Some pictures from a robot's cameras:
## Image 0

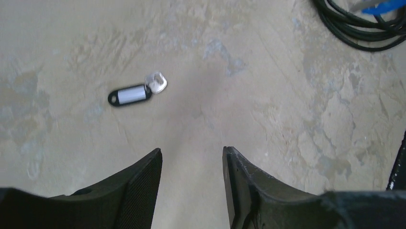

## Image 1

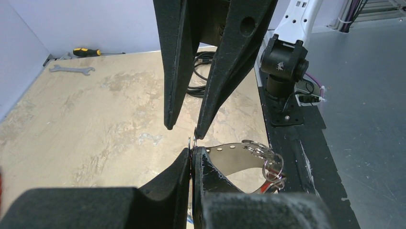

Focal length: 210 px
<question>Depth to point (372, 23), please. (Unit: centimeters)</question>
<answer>About 65.4 cm.</answer>
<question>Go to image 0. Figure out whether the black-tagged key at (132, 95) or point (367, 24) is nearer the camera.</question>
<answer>The black-tagged key at (132, 95).</answer>
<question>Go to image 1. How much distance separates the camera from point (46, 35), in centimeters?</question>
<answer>About 72.3 cm.</answer>
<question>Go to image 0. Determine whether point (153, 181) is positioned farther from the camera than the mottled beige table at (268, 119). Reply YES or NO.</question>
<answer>NO.</answer>
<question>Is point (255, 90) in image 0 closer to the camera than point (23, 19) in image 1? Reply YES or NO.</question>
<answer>YES.</answer>
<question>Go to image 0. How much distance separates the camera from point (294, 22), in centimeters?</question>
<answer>About 28.2 cm.</answer>
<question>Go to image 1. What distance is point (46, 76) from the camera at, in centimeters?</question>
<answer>About 67.7 cm.</answer>
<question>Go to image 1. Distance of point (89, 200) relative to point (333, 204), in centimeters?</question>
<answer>About 41.4 cm.</answer>
